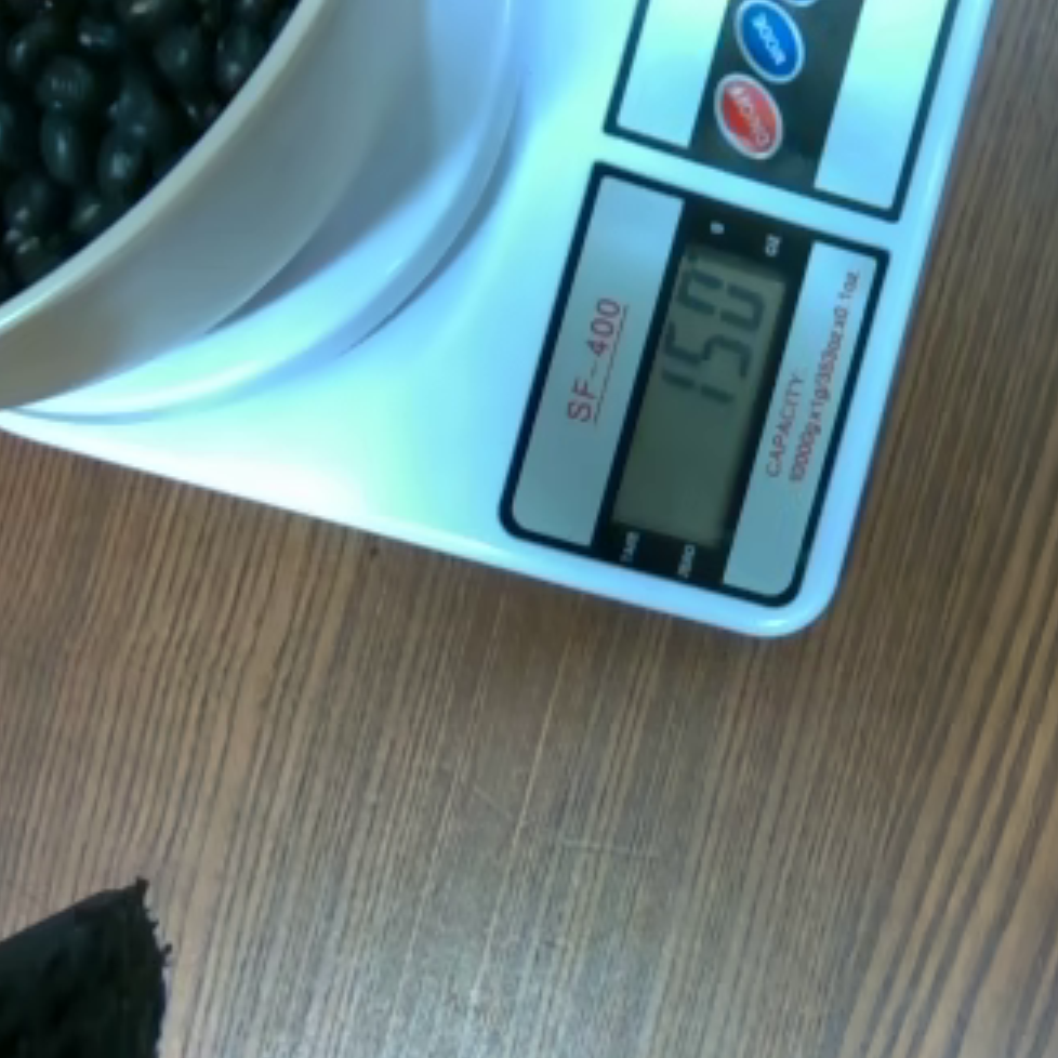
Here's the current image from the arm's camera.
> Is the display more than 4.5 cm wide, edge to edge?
No
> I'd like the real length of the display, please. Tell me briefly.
In real life, the display is about 5 cm long.
